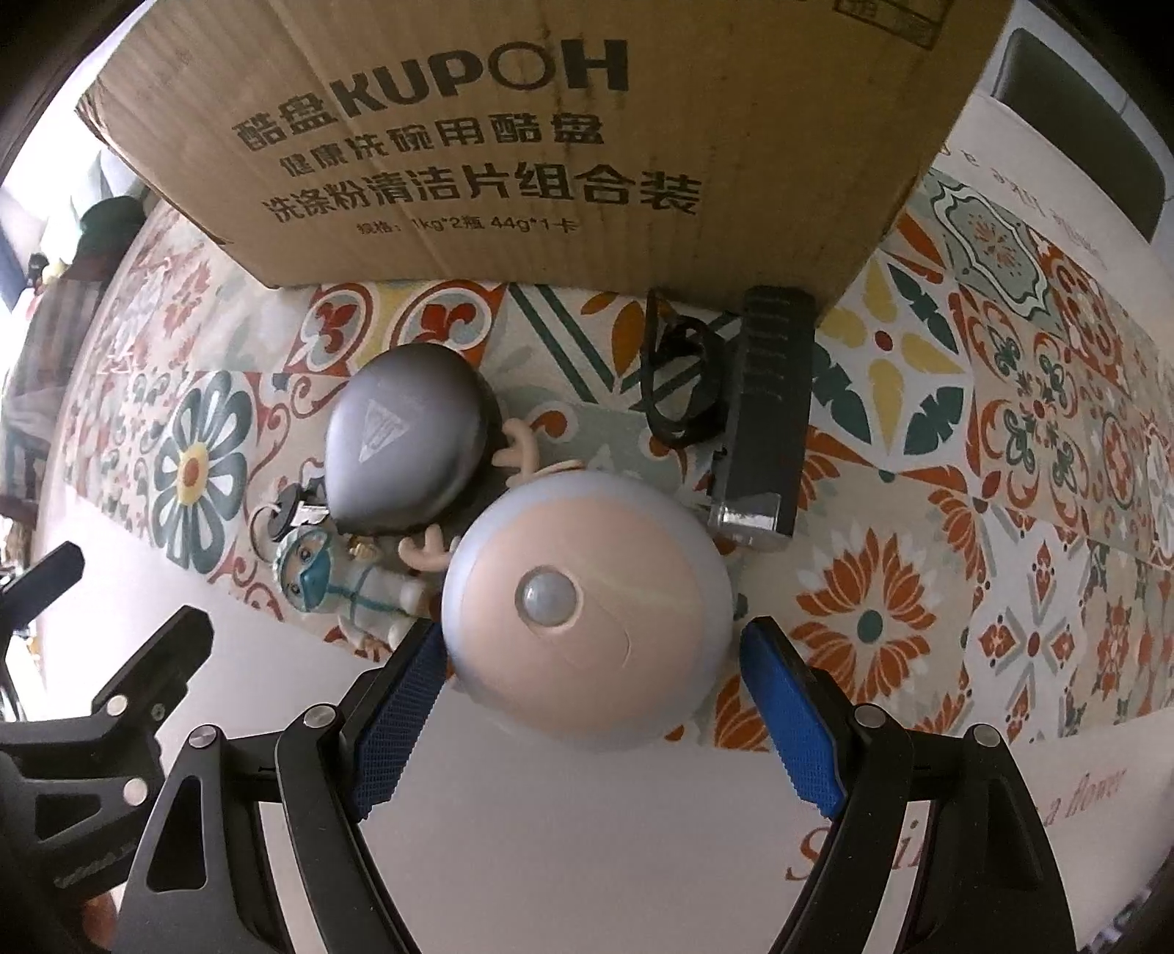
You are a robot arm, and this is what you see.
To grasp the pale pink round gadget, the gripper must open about seven centimetres.
